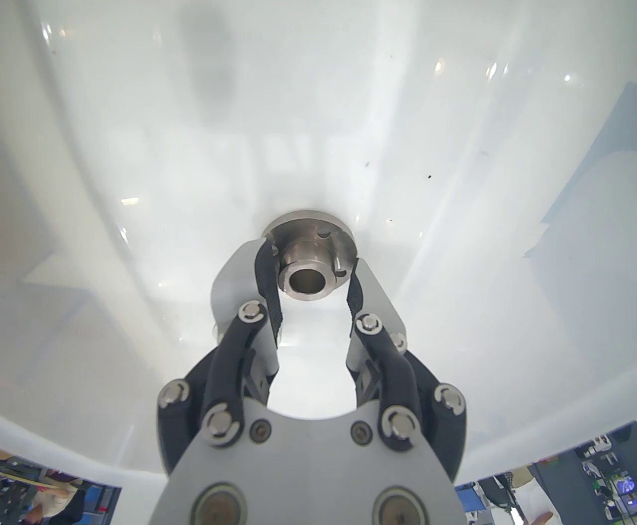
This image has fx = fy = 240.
Operator: Which is closest to the camera between the point at (436, 303) and the point at (81, 45)?
Robot: the point at (81, 45)
Operator: distance from camera to the metal flanged bushing @ (308, 261)?
Robot: 11.9cm.
Operator: how far past the point at (223, 396) is the point at (256, 191), depth-wise
Robot: About 5.2cm.
Operator: the depth at the point at (231, 213)?
Robot: Somewhere near 12.3cm.
Operator: How long would a straight line from the metal flanged bushing @ (308, 261) to the point at (256, 191) be?
Robot: Somewhere around 4.3cm.
Operator: Could you tell me how far apart the point at (436, 303) and the point at (231, 213) really are?
Robot: That's roughly 14.9cm.
Operator: Work out how far the white tray @ (447, 149) is from the camera's viewpoint.
Robot: Roughly 10.2cm from the viewpoint.
